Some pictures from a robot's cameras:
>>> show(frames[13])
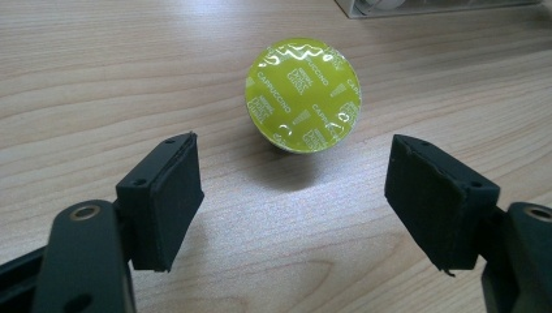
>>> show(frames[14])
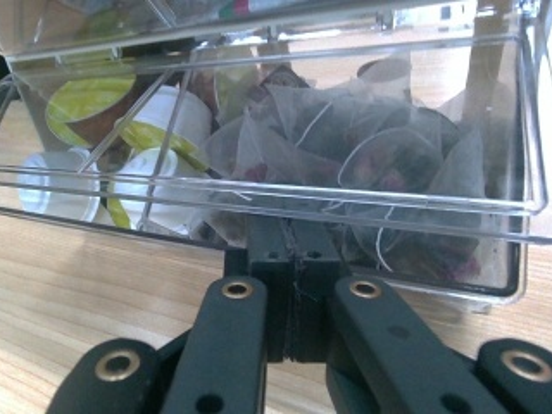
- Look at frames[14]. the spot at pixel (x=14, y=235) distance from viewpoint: 30 cm
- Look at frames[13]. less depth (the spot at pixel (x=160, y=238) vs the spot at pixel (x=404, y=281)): the spot at pixel (x=160, y=238)
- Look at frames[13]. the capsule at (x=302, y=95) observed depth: 12 cm
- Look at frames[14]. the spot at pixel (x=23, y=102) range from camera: 22 cm
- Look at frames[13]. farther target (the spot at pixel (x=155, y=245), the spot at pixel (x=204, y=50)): the spot at pixel (x=204, y=50)
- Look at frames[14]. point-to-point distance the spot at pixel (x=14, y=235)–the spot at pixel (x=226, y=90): 24 cm
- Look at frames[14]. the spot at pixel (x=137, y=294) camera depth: 23 cm
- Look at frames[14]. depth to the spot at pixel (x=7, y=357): 21 cm
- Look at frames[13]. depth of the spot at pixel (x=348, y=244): 13 cm
